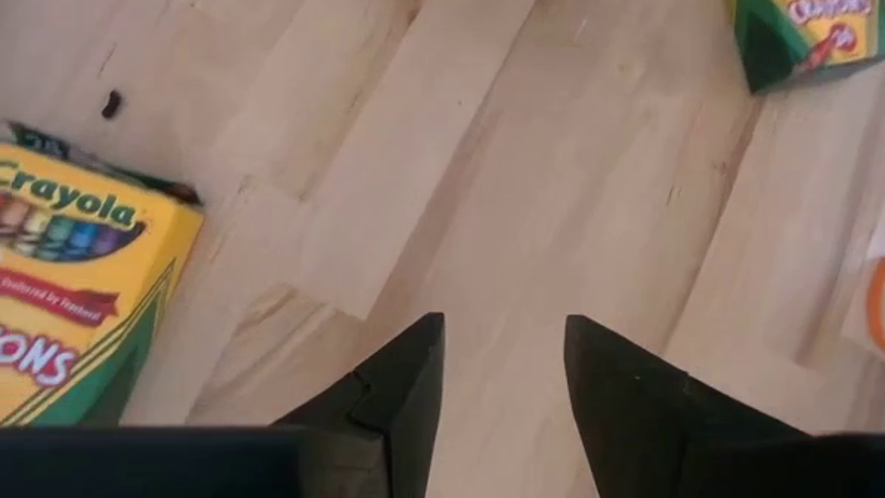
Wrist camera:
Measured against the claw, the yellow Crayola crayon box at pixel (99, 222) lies left.
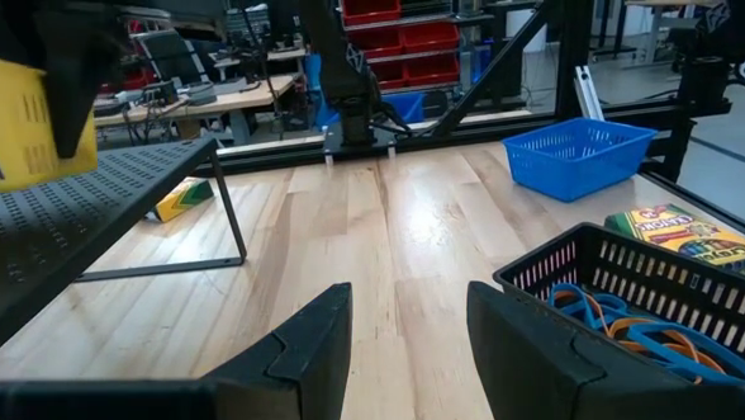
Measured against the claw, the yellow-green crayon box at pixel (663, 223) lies right.
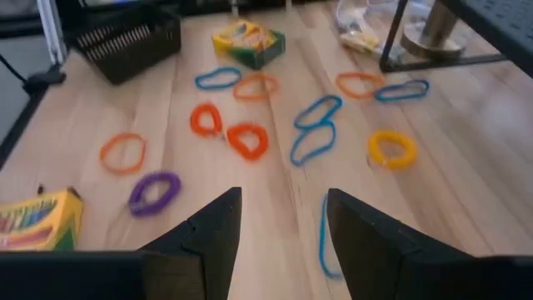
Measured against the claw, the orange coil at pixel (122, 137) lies left.
